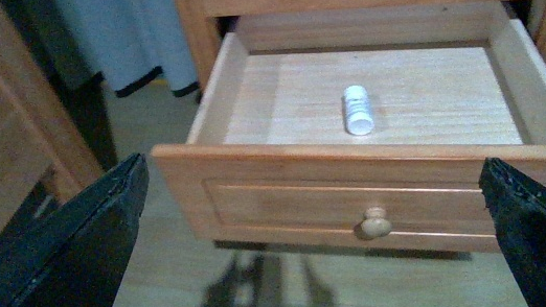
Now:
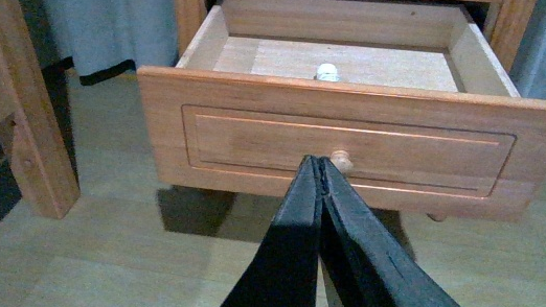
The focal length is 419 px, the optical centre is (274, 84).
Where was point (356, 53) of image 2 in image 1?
[385, 60]
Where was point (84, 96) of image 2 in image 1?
[121, 109]
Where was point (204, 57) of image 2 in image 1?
[223, 99]
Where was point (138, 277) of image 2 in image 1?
[196, 299]
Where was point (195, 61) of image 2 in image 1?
[213, 110]
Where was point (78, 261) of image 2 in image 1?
[139, 287]
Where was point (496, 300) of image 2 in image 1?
out of view
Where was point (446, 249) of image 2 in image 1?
hidden
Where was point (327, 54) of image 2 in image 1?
[355, 66]
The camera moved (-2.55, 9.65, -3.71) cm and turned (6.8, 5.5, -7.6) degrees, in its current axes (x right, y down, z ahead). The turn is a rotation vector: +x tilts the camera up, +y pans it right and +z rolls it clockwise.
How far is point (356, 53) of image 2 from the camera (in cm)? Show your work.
In image 1: (385, 60)
Lens distortion: small
Without the rotation = (385, 60) rotated by (-6.8, -5.5, 7.6) degrees = (342, 122)
Disparity in y = 122 - 53 = 69 px
Pixels from centre = 122 - 84 = 38 px
Depth = (focal length · move down - pixels from centre · move ahead) / disparity = (419 · 9.65 - 38 · (-3.71)) / 69 = (4043.35 - (-140.98)) / 69 = 4184.33 / 69 = 60.6 cm
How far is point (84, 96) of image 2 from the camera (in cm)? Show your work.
In image 1: (121, 109)
Lens distortion: small
Without the rotation = (121, 109) rotated by (-6.8, -5.5, 7.6) degrees = (66, 137)
Disparity in y = 137 - 96 = 41 px
Pixels from centre = 137 - 84 = 53 px
Depth = (focal length · move down - pixels from centre · move ahead) / disparity = (419 · 9.65 - 53 · (-3.71)) / 41 = (4043.35 - (-196.63)) / 41 = 4239.98 / 41 = 103.4 cm
